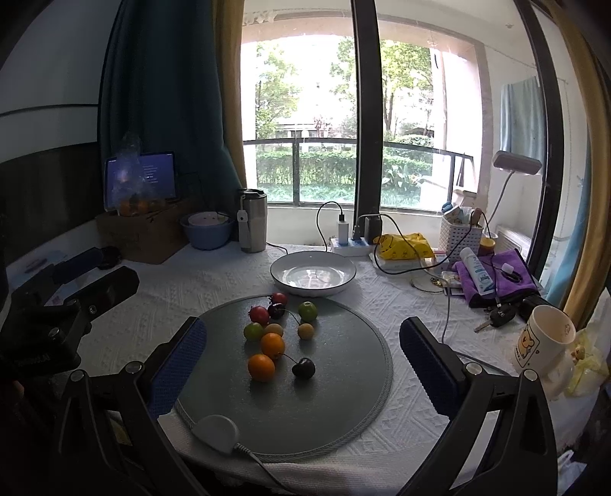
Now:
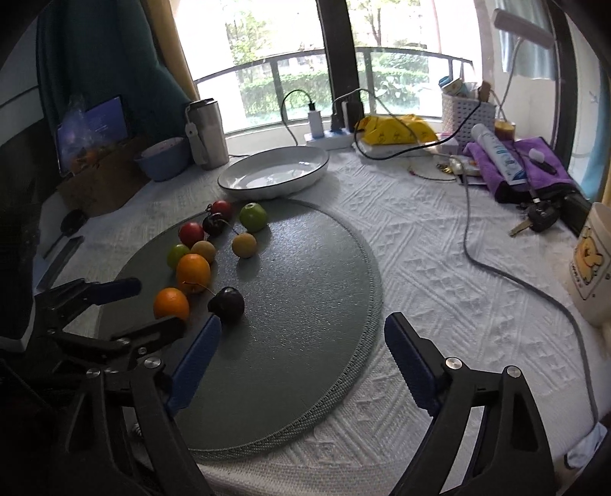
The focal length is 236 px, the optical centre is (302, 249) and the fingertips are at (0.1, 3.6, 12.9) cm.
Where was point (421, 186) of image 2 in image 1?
[418, 297]
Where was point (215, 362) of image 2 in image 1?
[297, 402]
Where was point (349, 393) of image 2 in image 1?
[378, 415]
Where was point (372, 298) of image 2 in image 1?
[387, 368]
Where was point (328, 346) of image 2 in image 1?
[364, 393]
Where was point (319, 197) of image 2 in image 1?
[348, 300]
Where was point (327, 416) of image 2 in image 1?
[367, 427]
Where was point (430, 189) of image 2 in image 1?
[424, 300]
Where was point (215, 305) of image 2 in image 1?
[298, 369]
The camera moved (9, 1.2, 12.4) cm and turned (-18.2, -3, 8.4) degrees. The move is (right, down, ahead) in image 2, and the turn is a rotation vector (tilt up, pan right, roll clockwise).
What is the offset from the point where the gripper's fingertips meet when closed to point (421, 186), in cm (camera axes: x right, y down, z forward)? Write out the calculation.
Match in image 1: (418, 297)
Lens distortion: too large to triangulate
Estimated depth: about 28.3 cm
Right of the camera: about 16.3 cm
Down from the camera: about -8.6 cm
From the fingertips = (right, down, depth) - fingertips = (16.3, -8.6, 28.3) - (0.1, 3.6, 12.9) = (16.2, -12.2, 15.4) cm
Is that point where the fingertips would close? no
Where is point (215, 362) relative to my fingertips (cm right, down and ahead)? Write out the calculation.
Match in image 1: (297, 402)
Lens distortion: too large to triangulate
Estimated depth: about 14.8 cm
Right of the camera: about -6.2 cm
Down from the camera: about 8.1 cm
From the fingertips = (right, down, depth) - fingertips = (-6.2, 8.1, 14.8) - (0.1, 3.6, 12.9) = (-6.3, 4.5, 1.9) cm
Is that point where the fingertips would close? no
